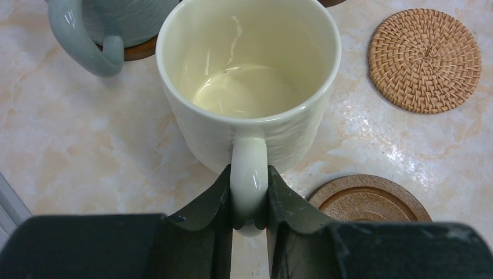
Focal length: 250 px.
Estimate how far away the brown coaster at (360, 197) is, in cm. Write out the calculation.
Actual span ≈ 8.4 cm
Edge pixels: (310, 197), (416, 199)
Apparent span = sqrt((416 - 310)^2 + (199 - 197)^2) = 106 px
Distance from the camera = focal length * actual span / apparent span = 250 * 8.4 / 106 = 19.8 cm
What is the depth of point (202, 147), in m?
0.142
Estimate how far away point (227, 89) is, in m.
0.189
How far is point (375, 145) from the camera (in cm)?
21.2
